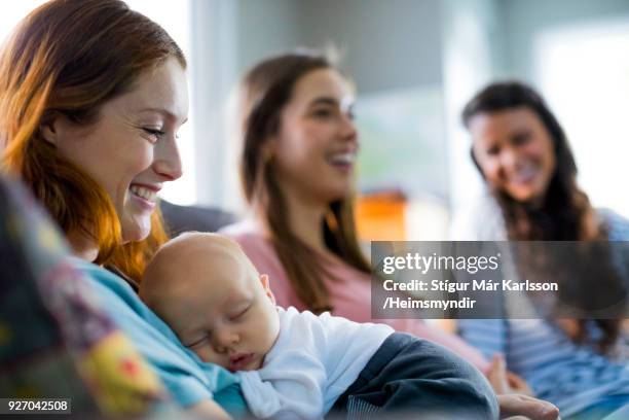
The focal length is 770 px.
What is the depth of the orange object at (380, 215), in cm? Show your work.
Opposite edges: (354, 215), (405, 215)
True size ~ 18.6 cm
Apparent size = 405 - 354 = 51 px
Depth = focal length * true size / apparent size = 770 * 18.6 / 51 = 280.8 cm
